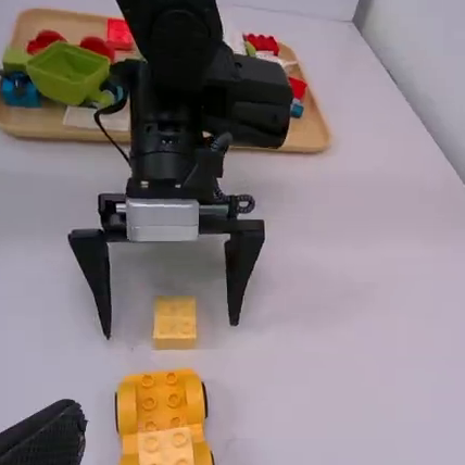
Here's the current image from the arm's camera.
1. Estimate the left/right move needed to align the gripper with the studded yellow block @ 175,312.
a: 9.0 centimeters to the left
b: 9.0 centimeters to the right
a
2. Robot, how far forward along the tool axis is the studded yellow block @ 175,312 from your fingertips?
a: 31.2 centimeters
b: 21.8 centimeters
c: 44.7 centimeters
b
